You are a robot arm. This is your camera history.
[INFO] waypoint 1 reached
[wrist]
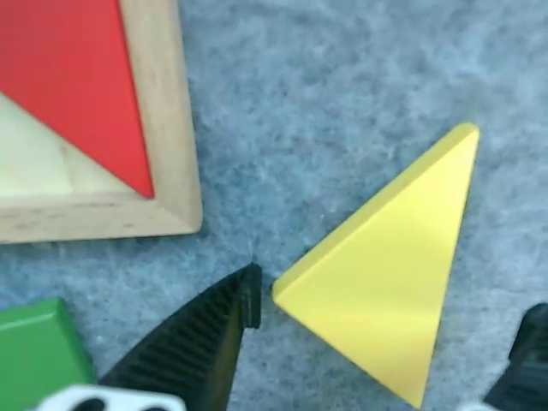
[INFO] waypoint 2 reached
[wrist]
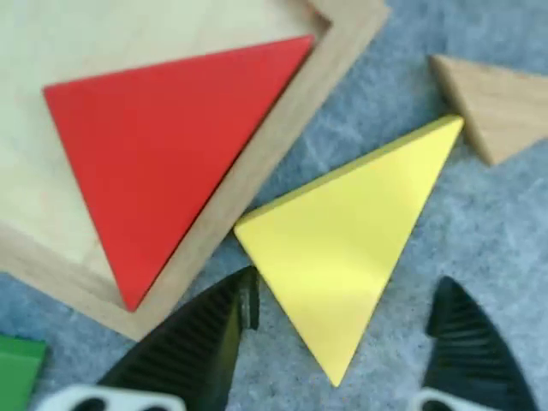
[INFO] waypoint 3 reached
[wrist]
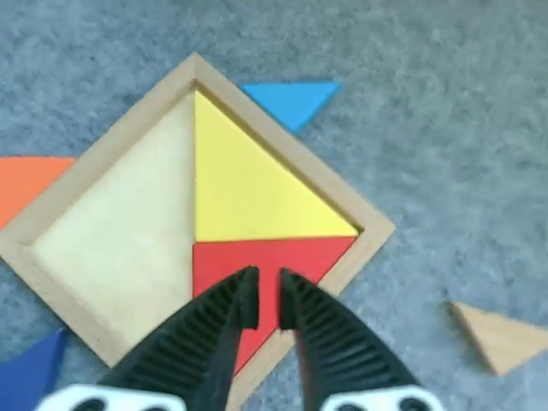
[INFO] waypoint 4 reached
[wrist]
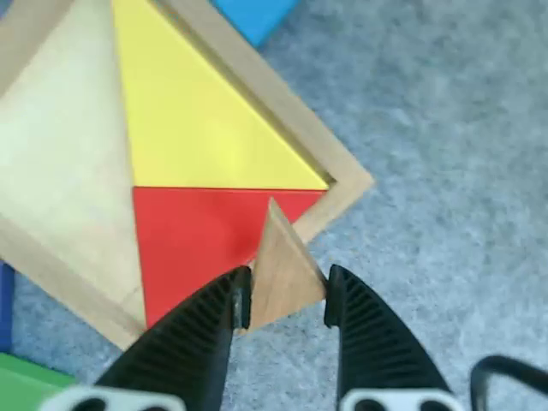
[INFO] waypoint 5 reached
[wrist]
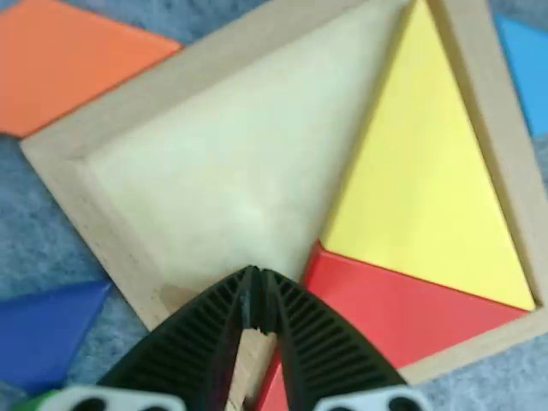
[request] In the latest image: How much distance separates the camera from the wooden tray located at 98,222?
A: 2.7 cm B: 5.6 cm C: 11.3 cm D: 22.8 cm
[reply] C
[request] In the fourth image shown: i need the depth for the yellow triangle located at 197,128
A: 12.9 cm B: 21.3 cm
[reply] A
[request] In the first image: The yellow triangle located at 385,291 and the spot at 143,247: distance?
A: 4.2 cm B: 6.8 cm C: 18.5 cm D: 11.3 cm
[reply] B
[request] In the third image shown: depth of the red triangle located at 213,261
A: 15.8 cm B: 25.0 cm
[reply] A
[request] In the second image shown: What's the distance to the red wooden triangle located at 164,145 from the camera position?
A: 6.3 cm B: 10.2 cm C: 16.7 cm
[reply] B
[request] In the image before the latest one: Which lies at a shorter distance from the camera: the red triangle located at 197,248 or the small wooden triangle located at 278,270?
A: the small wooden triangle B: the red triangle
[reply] A
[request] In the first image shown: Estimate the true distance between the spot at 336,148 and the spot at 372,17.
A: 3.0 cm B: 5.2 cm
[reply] A
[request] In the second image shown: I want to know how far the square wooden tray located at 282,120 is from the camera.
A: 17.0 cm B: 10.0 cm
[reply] B
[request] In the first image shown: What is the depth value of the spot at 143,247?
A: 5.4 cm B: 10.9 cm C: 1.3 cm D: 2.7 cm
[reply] B
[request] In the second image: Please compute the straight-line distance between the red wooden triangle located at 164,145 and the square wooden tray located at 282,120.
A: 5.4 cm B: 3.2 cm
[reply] B
